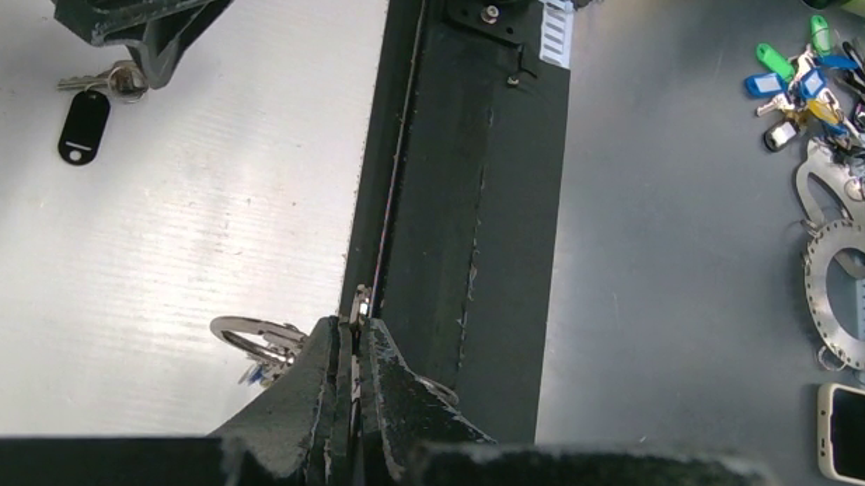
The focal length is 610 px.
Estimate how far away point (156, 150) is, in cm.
37.4
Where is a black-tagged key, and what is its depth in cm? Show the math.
Pixel: (86, 122)
Endpoints: (71, 164), (96, 91)
Size in pixels = √((96 − 71)² + (164 − 91)²) = 77 px
True size ≈ 4.8 cm
Depth = focal length × true size / size in pixels = 610 × 4.8 / 77 = 38.0 cm
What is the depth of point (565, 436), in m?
0.428
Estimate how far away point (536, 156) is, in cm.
46.6
